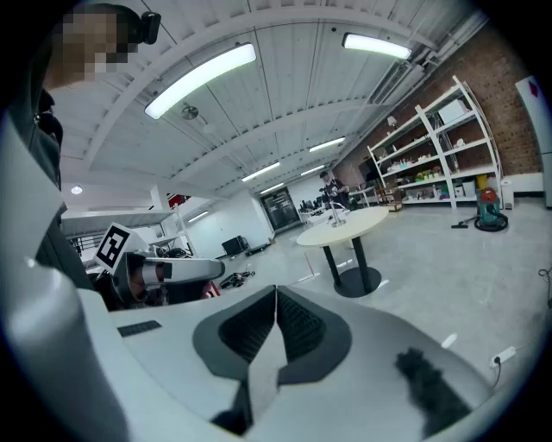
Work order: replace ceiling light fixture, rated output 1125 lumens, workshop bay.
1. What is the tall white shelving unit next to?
The tall white shelving unit is next to a brick wall.
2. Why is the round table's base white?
The round table's base is actually black; its top is the light-coloured part.
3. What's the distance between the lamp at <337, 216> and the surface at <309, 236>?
0.37 meters
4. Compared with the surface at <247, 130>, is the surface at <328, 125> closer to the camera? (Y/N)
N
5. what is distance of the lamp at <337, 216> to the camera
1.27 meters
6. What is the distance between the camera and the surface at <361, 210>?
1.48 meters
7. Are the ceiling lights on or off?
They are on.
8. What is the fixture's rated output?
The fixture's rated output is 1125 lumens.
